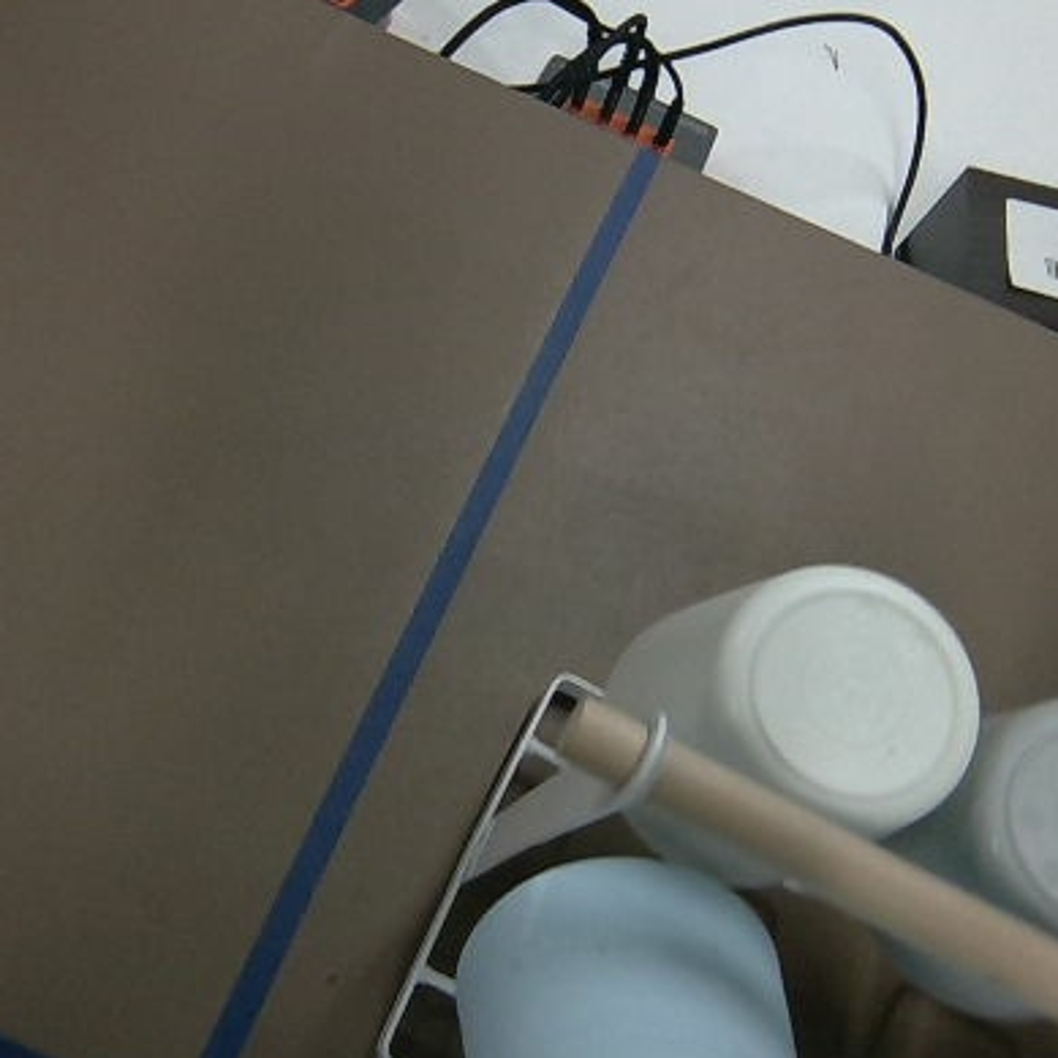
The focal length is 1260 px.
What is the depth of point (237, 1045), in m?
0.365
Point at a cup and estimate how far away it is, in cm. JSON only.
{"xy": [822, 678], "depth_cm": 26.3}
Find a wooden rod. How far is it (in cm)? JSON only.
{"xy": [844, 868], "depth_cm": 23.2}
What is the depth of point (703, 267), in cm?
49.4
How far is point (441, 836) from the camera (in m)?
0.397
